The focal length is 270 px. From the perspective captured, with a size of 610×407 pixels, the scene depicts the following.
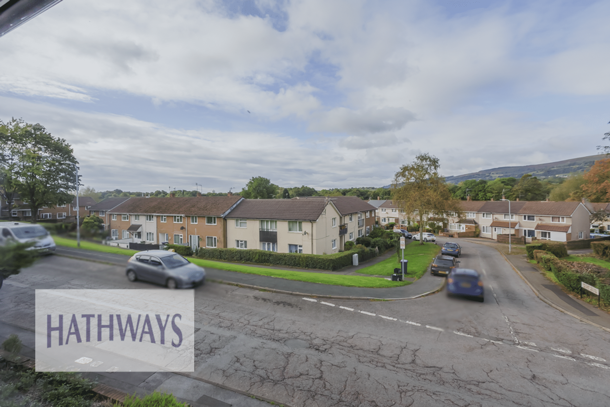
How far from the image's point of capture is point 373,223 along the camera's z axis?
36344 millimetres

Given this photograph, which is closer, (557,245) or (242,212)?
(242,212)

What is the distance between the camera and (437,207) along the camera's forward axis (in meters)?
17.5

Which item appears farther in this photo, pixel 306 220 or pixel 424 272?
pixel 306 220

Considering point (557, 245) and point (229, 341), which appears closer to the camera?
point (229, 341)

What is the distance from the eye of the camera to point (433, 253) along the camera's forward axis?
118 inches

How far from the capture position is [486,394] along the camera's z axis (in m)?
5.32

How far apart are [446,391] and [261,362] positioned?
3.99 m

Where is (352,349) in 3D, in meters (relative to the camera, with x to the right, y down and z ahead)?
(1.21, 3.74, 7.04)

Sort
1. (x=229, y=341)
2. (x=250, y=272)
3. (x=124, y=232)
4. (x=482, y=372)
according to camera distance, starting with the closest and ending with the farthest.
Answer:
(x=124, y=232)
(x=250, y=272)
(x=482, y=372)
(x=229, y=341)

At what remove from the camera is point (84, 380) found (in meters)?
3.49

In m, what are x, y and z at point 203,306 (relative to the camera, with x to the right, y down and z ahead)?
(-2.41, 2.45, 6.53)

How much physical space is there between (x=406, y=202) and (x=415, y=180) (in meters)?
3.99

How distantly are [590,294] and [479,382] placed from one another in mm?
6175

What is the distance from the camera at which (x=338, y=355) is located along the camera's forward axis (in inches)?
267

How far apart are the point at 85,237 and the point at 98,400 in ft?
13.9

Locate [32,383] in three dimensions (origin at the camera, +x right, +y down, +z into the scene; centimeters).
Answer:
(-313, 207, 315)

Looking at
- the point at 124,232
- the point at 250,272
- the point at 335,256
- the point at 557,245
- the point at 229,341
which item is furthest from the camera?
the point at 557,245

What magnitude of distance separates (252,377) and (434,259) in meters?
5.60

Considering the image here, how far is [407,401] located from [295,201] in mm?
4521

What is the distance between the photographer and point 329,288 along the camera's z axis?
10.3 metres

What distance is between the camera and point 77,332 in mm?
2645

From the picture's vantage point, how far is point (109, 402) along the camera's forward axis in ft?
12.4
